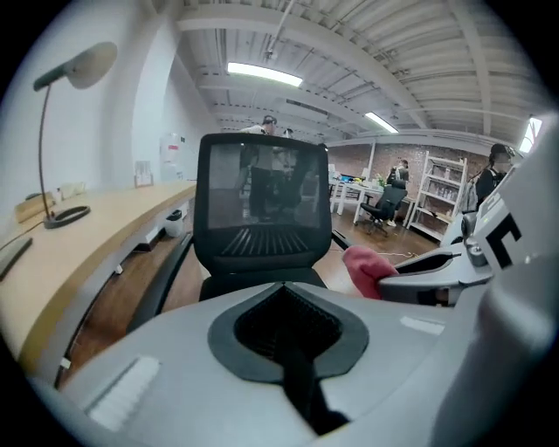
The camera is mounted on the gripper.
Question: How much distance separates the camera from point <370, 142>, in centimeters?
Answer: Approx. 385.6 centimeters

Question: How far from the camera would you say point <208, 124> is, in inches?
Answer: Approx. 128.9 inches

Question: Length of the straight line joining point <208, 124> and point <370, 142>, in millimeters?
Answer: Approx. 5585 millimeters

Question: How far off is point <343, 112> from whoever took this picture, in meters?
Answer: Approx. 2.983 meters

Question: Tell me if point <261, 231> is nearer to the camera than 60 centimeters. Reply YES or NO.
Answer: YES

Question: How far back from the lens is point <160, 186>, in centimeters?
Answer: Approx. 51.7 centimeters

